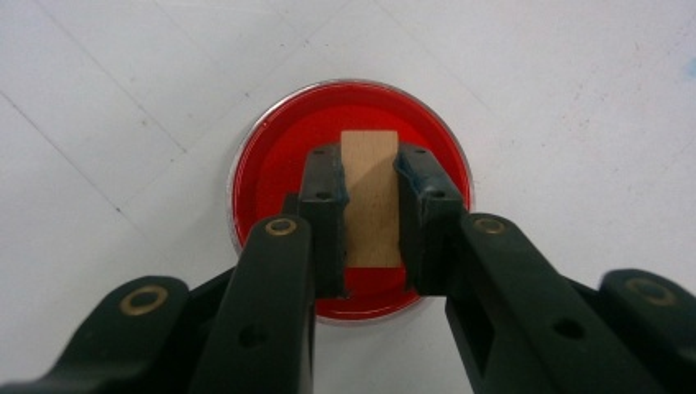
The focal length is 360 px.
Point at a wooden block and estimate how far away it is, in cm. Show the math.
Pixel: (368, 146)
Edges: (369, 131), (371, 266)
Apparent size = √((371 − 369)² + (266 − 131)²) = 135 px
Physical size ≈ 3.7 cm
Distance from the camera = focal length × physical size / apparent size = 360 × 3.7 / 135 = 9.9 cm
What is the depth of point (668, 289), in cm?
6.2
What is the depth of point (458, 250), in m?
0.079
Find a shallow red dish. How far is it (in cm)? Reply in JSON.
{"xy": [337, 105], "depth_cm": 11.7}
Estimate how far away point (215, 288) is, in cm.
7.3
